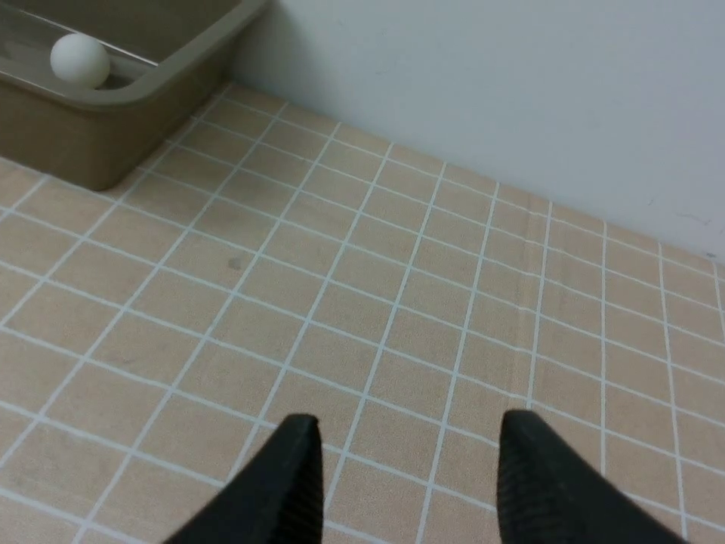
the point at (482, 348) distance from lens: 441 mm
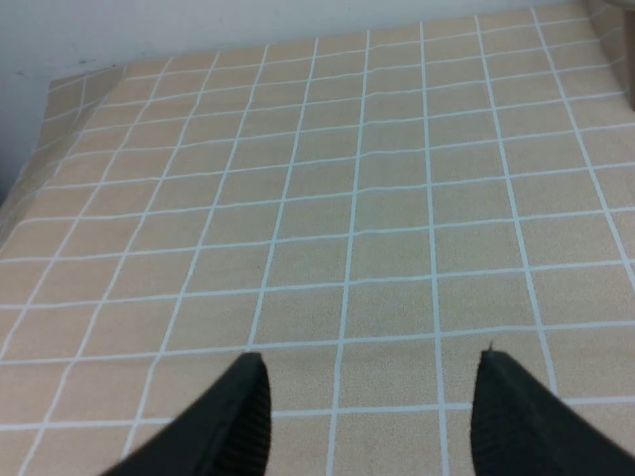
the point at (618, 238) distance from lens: 293 mm
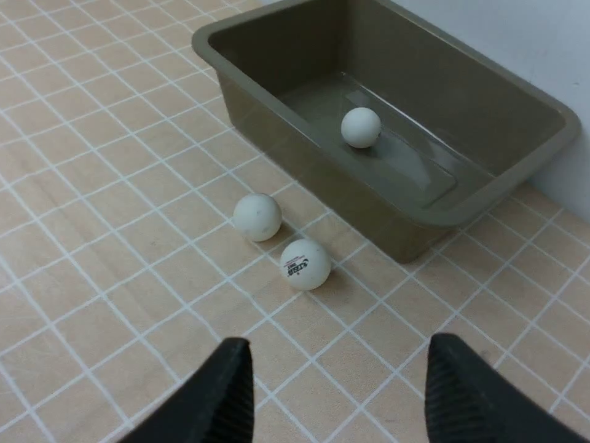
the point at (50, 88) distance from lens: 595 mm
